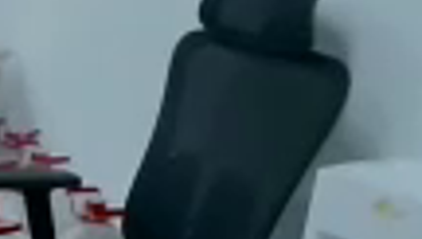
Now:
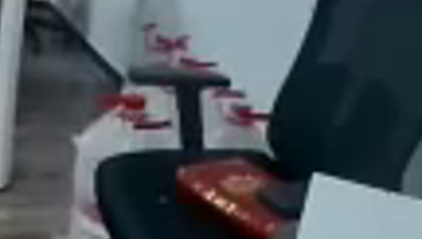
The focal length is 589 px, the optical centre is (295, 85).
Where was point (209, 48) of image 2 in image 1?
[59, 143]
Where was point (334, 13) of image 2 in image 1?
[182, 104]
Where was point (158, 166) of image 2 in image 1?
out of view
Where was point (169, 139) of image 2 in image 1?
out of view
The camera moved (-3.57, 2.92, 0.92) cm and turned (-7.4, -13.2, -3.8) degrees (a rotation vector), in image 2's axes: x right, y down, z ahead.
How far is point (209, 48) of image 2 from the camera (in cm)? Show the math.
Same point in image 1: (59, 143)
Lens distortion: too large to triangulate
Depth by eye ≈ 228.0 cm
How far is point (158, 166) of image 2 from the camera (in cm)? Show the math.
Same point in image 1: out of view, so can't triangulate
Depth by eye ≈ 127.9 cm
